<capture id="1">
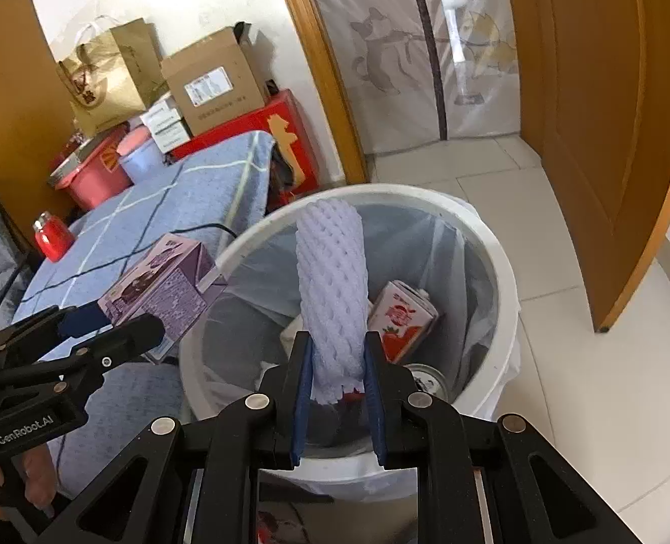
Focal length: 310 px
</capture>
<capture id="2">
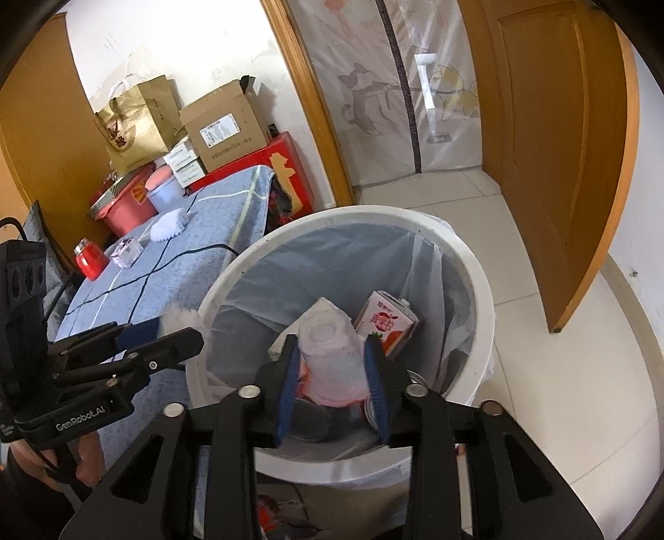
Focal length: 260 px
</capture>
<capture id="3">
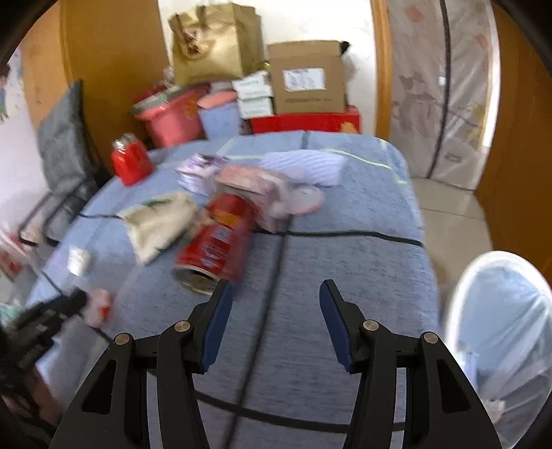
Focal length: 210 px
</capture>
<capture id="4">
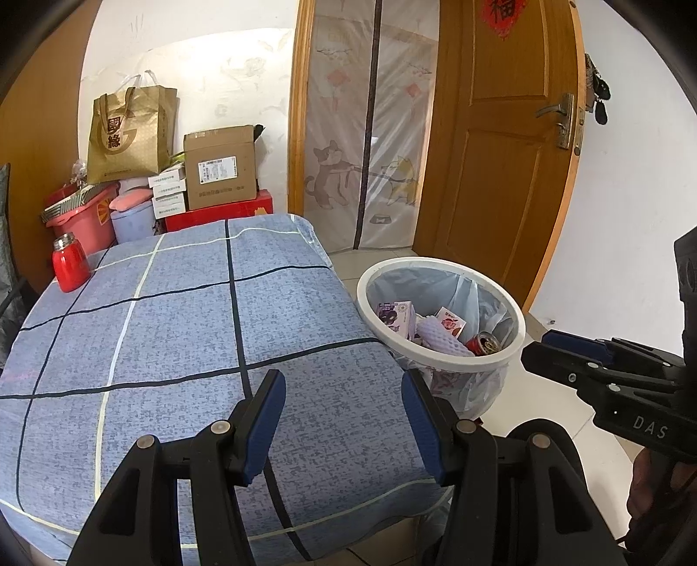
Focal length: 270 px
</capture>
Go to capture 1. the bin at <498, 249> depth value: 7.3 inches
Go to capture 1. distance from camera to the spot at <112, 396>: 7.6 inches
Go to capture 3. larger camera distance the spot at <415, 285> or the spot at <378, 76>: The spot at <378, 76>
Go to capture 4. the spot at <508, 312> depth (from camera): 13.8 inches
